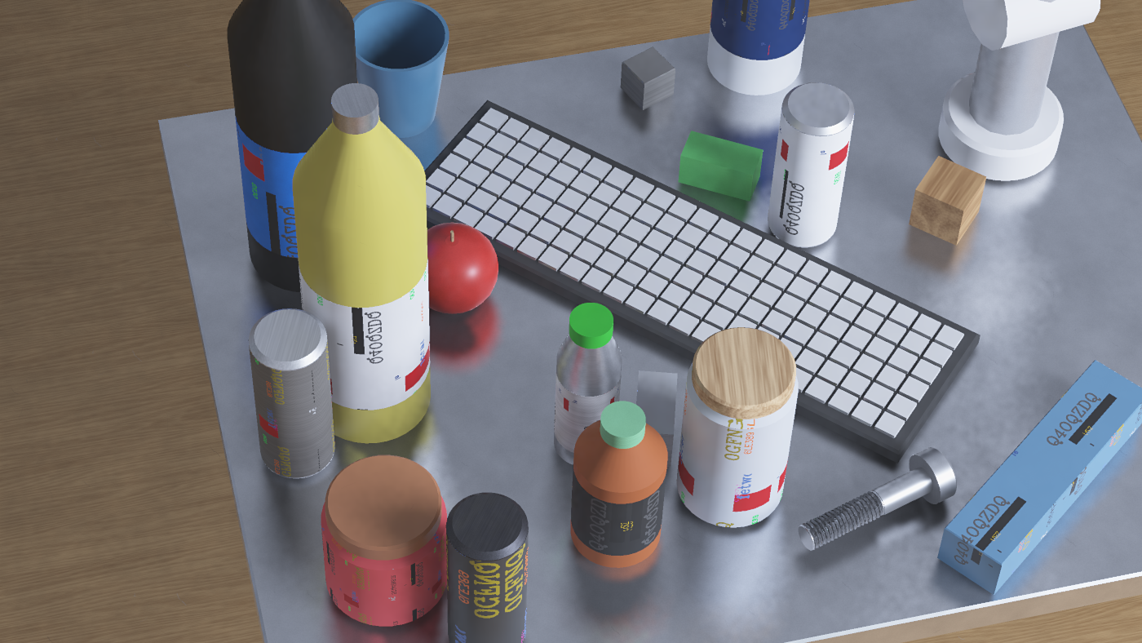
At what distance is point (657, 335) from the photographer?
6.529ft

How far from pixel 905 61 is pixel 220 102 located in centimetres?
103.1

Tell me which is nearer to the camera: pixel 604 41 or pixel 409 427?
pixel 409 427

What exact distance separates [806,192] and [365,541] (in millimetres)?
458

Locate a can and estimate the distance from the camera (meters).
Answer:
(487,569), 1.729 meters

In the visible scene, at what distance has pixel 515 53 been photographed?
303.9 cm

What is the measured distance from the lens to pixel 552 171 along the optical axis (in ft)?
6.823

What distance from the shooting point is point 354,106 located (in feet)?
5.631

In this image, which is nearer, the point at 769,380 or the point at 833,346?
the point at 769,380

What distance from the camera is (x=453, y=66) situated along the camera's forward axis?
3.024 m

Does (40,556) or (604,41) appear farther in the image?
(604,41)

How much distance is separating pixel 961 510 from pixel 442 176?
487 millimetres

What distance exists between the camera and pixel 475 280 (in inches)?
77.61

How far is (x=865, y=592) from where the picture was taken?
6.128ft

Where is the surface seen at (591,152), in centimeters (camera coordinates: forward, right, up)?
(209.7, 1.6, 13.1)

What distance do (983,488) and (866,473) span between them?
92 millimetres

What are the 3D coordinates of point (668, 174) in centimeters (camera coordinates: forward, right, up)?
(210.4, 7.6, 11.5)

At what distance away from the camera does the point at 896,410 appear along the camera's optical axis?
194.5cm
